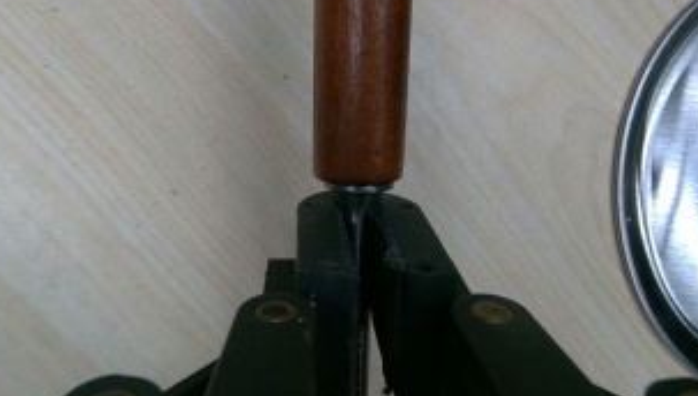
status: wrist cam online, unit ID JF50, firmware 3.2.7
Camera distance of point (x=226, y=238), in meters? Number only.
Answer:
0.131
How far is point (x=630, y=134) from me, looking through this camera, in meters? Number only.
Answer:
0.159
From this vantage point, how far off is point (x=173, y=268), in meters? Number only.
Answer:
0.128
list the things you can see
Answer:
A reddish-brown wooden handle, black gripper jaws, a round shiny metal object and a light wood-grain surface.
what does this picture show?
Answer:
A black gripper at a wooden handle over a pale wood-grain surface, with a shiny round metal item off to the right.
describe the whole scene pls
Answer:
Two black gripper jaws with brass-coloured pivots come up from the bottom of the frame and meet just below a reddish-brown wooden handle. A rounded, shiny metal object is cut off by the right edge. The background is a light surface with diagonal wood grain.
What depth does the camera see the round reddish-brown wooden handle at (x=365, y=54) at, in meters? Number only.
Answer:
0.085
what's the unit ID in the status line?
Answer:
JF50
